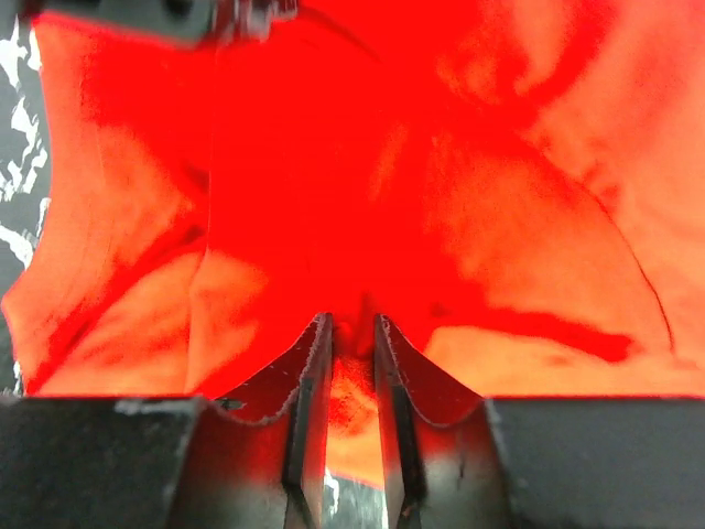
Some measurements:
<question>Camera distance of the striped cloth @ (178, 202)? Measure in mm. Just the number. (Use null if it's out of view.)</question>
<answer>null</answer>
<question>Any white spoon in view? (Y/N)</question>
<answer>N</answer>
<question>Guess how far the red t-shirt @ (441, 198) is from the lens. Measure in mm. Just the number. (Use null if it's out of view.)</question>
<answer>150</answer>
